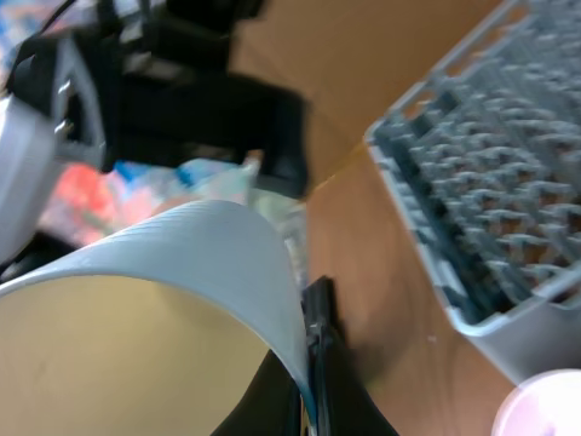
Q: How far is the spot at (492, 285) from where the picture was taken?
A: 42.5 centimetres
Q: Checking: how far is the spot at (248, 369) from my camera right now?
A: 14.5 centimetres
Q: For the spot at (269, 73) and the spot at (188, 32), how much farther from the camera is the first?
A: 63.4 centimetres
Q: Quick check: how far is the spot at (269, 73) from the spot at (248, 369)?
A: 79.6 centimetres
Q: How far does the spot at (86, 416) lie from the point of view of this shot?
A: 13.1 centimetres
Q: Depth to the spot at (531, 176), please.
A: 47.1 centimetres
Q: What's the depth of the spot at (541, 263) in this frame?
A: 39.8 centimetres
